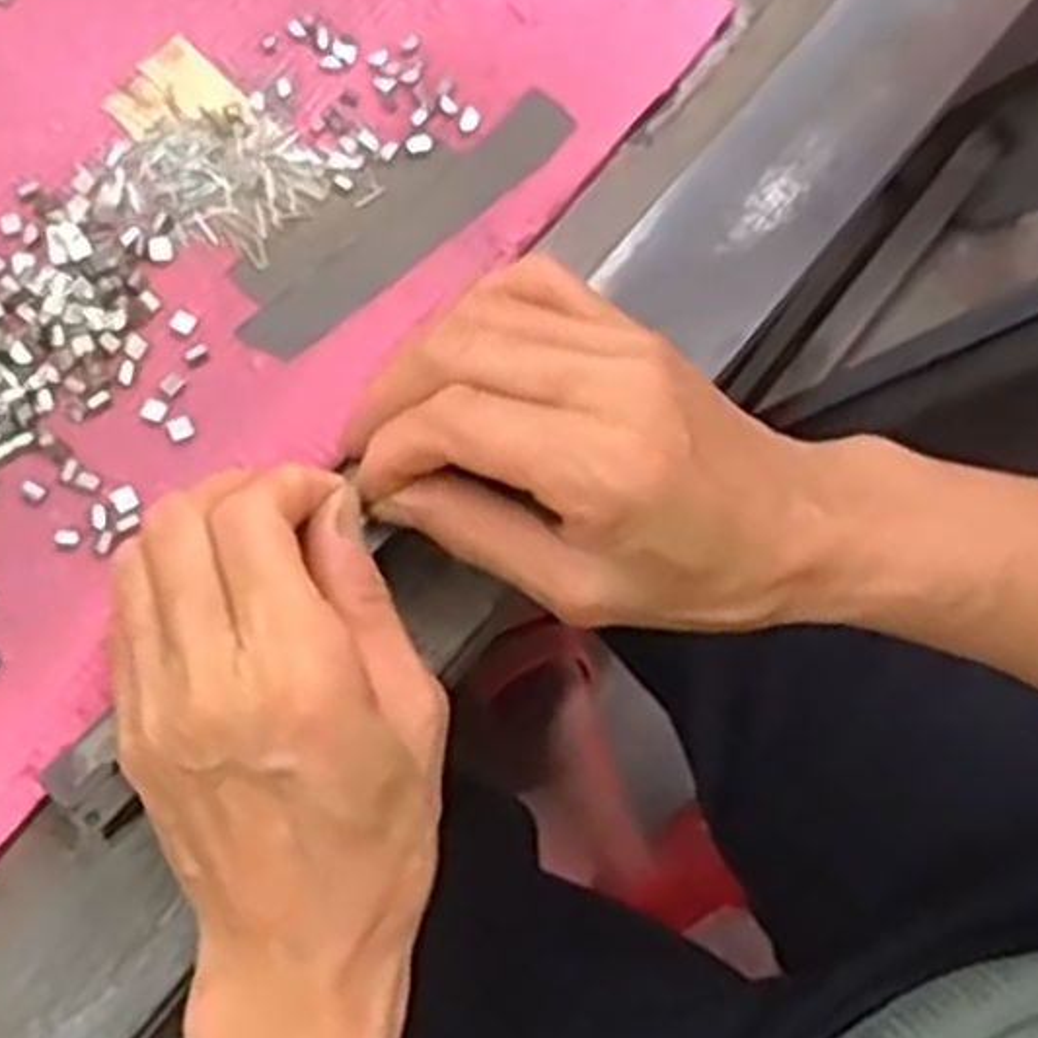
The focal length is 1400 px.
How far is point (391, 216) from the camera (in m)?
0.429
